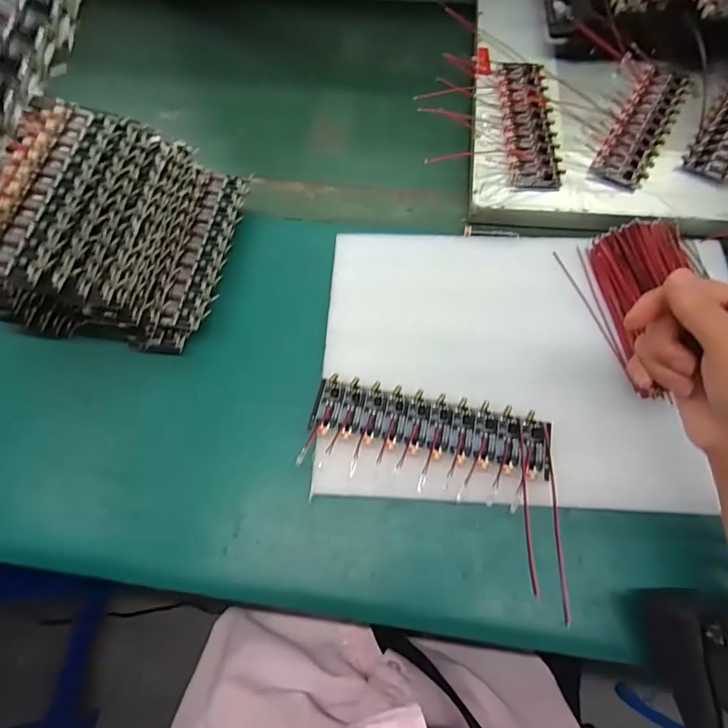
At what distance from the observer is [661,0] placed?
44.3cm

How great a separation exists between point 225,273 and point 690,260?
37.2cm

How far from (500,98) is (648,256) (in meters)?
0.209

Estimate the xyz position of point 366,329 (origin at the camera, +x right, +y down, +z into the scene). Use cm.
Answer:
(0.2, -2.7, 35.4)

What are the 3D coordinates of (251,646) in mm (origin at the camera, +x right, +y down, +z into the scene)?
(-97, 244, 391)

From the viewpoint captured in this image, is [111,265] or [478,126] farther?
[478,126]

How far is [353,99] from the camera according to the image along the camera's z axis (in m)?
0.505

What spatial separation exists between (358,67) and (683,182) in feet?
1.196

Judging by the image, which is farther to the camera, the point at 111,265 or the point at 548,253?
the point at 548,253

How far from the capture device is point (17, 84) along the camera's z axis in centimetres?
20.0

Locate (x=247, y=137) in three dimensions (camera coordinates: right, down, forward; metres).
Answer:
(-0.124, -0.240, 0.481)

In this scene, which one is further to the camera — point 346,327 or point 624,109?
point 624,109

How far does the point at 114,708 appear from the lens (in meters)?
0.902

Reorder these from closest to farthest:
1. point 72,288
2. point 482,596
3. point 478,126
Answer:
point 482,596, point 72,288, point 478,126

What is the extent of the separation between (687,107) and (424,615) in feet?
1.635

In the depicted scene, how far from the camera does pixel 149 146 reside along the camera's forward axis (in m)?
0.375

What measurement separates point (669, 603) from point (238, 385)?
0.317 metres

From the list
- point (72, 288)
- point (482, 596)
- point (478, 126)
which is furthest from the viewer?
point (478, 126)

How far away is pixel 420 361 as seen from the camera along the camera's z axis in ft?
1.113

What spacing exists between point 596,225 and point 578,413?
0.163 metres

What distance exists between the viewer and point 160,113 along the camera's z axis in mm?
501

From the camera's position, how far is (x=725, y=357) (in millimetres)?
225

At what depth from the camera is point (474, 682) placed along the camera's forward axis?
0.400 m
